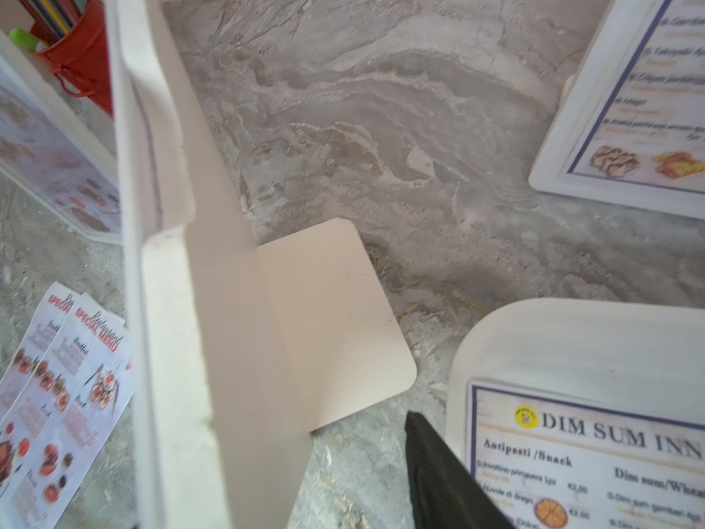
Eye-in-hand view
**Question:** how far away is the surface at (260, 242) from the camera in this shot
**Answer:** about 30 centimetres

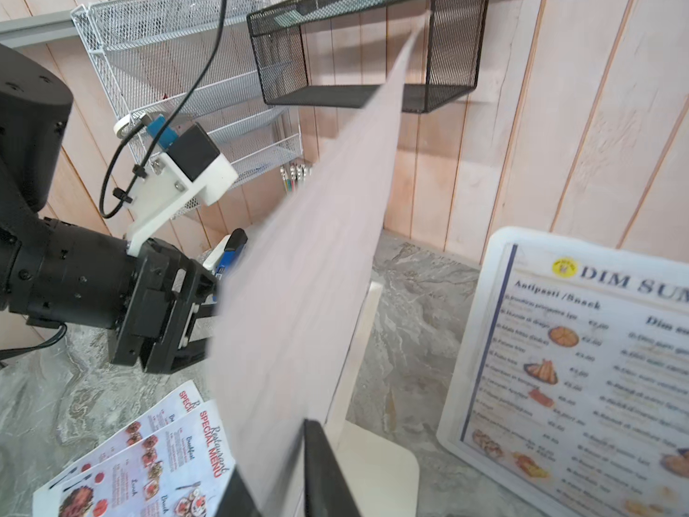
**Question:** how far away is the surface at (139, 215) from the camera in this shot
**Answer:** about 18 centimetres

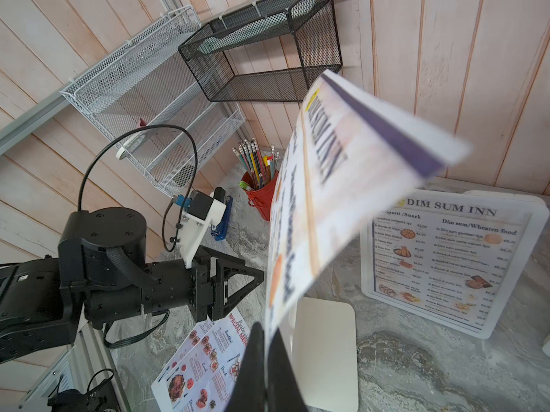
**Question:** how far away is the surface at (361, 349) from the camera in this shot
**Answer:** about 39 centimetres

